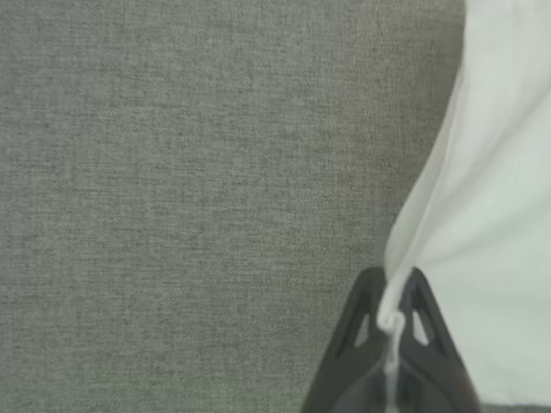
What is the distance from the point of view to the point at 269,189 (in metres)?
0.16

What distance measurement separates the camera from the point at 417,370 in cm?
7.5

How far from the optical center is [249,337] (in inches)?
6.21

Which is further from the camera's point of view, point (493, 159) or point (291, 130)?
point (291, 130)

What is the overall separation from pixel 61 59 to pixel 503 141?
14.2 cm

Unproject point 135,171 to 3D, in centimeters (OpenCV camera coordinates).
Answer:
(-4.3, -1.1, 16.8)

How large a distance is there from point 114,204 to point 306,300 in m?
0.07

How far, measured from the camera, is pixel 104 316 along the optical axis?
162mm

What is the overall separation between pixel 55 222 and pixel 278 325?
0.08m

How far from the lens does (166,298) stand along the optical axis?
16.1cm

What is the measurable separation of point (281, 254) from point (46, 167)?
0.08m

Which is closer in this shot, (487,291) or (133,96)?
(487,291)

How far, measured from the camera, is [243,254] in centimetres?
16.1

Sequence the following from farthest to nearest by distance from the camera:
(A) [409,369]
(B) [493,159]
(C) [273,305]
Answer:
(C) [273,305] → (B) [493,159] → (A) [409,369]

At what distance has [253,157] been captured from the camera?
16.6cm

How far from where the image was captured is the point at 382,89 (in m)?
0.17

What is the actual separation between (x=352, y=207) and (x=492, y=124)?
5.2 centimetres

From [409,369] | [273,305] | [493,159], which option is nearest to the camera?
[409,369]

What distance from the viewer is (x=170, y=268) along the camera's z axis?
162mm

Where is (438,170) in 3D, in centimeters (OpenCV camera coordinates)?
(4.1, -1.0, 12.1)

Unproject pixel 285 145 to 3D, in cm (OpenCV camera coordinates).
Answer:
(0.3, -2.0, 16.6)

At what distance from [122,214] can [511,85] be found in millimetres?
124

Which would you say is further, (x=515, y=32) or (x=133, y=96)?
(x=133, y=96)
